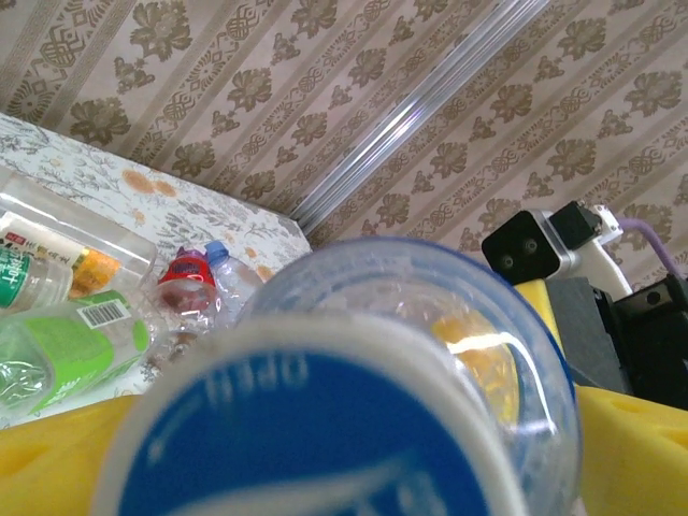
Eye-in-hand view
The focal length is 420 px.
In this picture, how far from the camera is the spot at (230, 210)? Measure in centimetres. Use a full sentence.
From the lens, the spot at (230, 210) is about 65.0 cm away.
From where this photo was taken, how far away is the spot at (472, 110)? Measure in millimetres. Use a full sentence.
In this image, the depth of the spot at (472, 110) is roughly 728 mm.
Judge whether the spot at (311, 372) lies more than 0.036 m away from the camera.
Yes.
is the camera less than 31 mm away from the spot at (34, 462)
No.
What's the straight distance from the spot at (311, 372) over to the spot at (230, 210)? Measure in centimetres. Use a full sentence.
Between the spot at (311, 372) and the spot at (230, 210), the distance is 61.7 cm.
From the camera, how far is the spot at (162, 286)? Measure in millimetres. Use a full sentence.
The range from the camera to the spot at (162, 286) is 393 mm.
